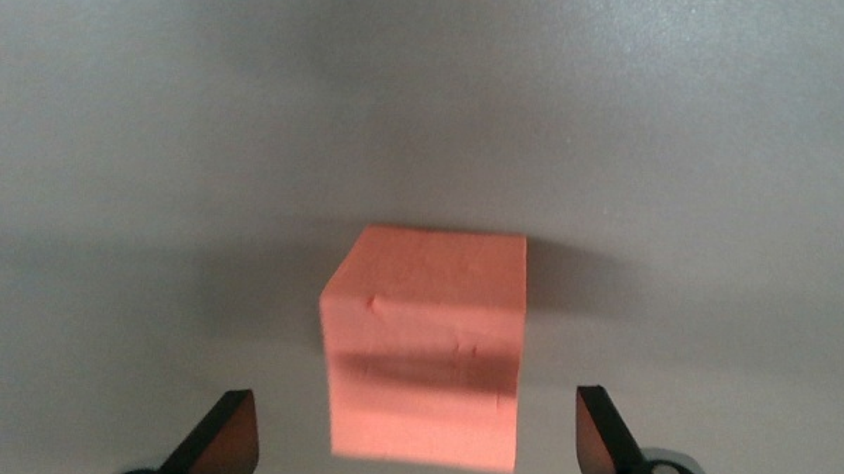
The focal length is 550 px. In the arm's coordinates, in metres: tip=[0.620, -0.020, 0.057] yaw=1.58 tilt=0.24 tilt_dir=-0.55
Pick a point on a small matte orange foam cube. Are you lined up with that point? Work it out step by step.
Small matte orange foam cube: at (424, 307)
Spot straight below the gripper: (423, 380)
Offset right in the image ~ 0.001 m
Offset up in the image ~ 0.026 m
Image right, in the arm's axes = (cos(yaw), sin(yaw)) = (cos(1.58), sin(1.58)) = (-0.009, 1.000)
Image up, in the arm's axes = (-sin(yaw), cos(yaw)) = (-1.000, -0.009)
Move = offset right * image right + offset up * image up = 0.001 * (-0.009, 1.000) + 0.026 * (-1.000, -0.009) = (-0.026, 0.001) m
Goal = tip + move = (0.620, -0.020) + (-0.026, 0.001) = (0.594, -0.019) m
Distance to move = sqrt((-0.026)**2 + 0.001**2) = 0.026 m
Lined up (within 0.02 m)? 0.026 >= 0.02, so no
